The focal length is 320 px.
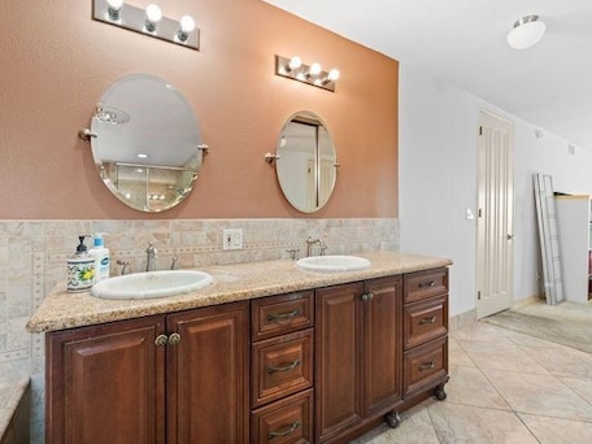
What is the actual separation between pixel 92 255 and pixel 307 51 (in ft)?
5.96

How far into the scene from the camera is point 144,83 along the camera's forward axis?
5.06 ft

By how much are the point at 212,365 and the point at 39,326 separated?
55cm

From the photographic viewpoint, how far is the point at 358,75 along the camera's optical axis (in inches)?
95.9

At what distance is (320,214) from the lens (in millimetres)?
2218

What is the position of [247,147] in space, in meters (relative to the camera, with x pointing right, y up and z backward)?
(-0.29, 0.45, -1.88)

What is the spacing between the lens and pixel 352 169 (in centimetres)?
241

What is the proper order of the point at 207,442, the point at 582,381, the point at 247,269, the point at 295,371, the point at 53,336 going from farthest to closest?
the point at 582,381 > the point at 247,269 > the point at 295,371 > the point at 207,442 > the point at 53,336

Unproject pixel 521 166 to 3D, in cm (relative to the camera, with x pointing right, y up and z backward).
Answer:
(296, 73, -423)

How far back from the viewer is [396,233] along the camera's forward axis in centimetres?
269

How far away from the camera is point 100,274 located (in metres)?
1.26

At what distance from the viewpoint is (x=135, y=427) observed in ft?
3.40

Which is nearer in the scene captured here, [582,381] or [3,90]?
[3,90]

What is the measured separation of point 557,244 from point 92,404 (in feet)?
18.3

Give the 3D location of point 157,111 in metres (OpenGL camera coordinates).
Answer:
(-0.70, 0.56, -1.58)

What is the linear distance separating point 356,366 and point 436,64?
2559 mm

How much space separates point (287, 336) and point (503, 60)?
2861mm

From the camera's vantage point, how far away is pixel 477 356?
273 cm

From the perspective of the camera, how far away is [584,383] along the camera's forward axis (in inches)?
91.4

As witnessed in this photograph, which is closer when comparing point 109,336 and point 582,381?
point 109,336

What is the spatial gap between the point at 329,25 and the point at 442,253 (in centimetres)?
224

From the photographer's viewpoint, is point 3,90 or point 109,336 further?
point 3,90

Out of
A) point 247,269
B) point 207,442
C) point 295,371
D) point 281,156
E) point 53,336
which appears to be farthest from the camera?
point 281,156
